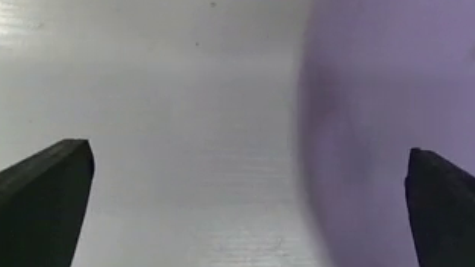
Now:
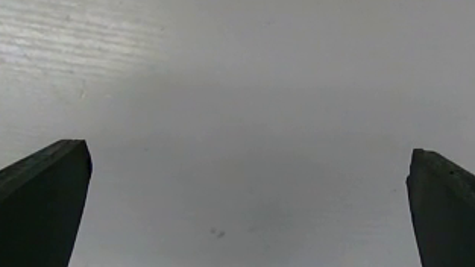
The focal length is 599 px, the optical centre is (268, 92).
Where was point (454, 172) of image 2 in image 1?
on the gripper
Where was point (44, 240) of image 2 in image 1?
on the gripper
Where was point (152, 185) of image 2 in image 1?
out of view
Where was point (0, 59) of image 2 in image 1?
out of view
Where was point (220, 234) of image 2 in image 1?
out of view
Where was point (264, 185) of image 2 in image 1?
out of view
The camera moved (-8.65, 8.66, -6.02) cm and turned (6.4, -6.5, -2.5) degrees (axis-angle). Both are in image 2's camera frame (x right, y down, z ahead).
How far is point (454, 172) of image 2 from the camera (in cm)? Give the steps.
Same point in image 1: it moves with the camera, so can't triangulate
Depth by eye ≈ 12.2 cm
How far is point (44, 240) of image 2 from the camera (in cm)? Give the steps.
Same point in image 1: it moves with the camera, so can't triangulate
Depth by eye ≈ 12.3 cm
